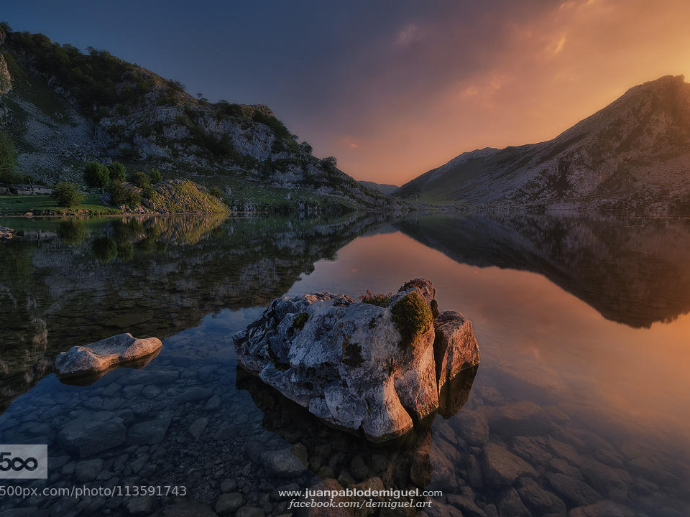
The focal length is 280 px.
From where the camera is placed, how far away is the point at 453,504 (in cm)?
626

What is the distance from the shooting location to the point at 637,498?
609 centimetres

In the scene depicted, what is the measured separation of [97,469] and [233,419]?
3.04 meters

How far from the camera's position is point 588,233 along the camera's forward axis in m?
60.2

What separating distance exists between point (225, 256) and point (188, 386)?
24.3m

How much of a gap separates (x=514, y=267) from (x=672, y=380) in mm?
20920

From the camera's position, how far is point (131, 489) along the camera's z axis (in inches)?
258

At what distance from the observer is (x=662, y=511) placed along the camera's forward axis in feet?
18.9

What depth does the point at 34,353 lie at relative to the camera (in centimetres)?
1236

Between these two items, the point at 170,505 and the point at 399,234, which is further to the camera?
the point at 399,234

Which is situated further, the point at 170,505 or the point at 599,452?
the point at 599,452

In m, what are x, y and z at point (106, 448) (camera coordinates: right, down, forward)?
(-6.06, 4.89, 7.64)

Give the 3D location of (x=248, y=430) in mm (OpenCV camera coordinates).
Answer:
(-2761, 5009, 8396)

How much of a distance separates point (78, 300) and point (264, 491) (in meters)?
19.0

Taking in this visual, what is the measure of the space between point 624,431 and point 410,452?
6622 mm

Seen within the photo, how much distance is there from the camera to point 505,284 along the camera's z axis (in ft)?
78.4

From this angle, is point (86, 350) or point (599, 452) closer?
point (599, 452)

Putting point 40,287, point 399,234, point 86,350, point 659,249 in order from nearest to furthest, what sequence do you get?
point 86,350
point 40,287
point 659,249
point 399,234

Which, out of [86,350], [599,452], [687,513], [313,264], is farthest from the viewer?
[313,264]

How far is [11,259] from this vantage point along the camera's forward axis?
29047 mm

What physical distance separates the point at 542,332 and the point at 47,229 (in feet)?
245

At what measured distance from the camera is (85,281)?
72.8ft

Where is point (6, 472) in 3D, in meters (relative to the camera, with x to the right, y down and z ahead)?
(-7.70, 4.93, 6.96)
